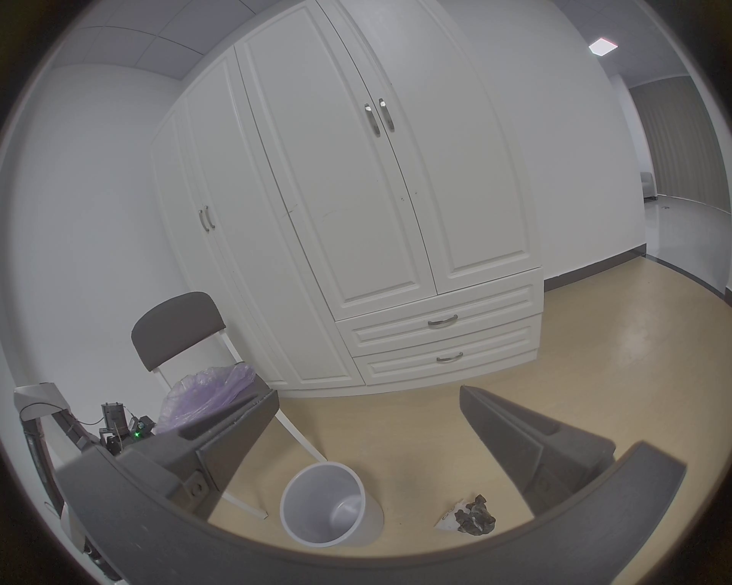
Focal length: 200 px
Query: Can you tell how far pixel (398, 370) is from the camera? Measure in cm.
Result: about 82 centimeters
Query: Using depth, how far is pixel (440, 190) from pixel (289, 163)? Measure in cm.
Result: about 50 centimeters
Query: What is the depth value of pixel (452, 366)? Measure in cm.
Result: about 76 centimeters
